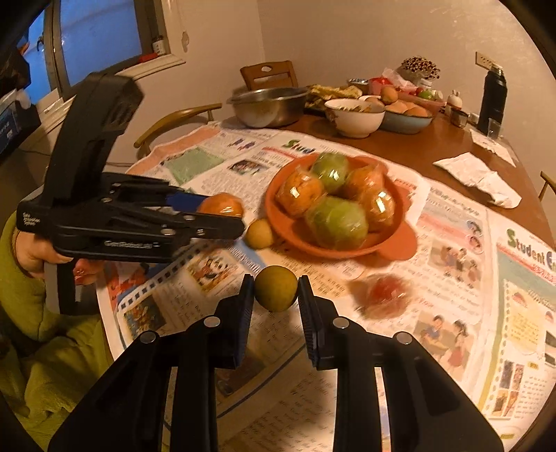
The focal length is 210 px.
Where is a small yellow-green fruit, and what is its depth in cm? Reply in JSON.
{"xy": [275, 283], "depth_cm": 11.1}
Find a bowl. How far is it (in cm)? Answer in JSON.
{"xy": [271, 107], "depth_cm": 35.9}
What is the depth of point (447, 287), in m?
0.133
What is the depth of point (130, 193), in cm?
15.0
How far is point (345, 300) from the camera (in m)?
0.145
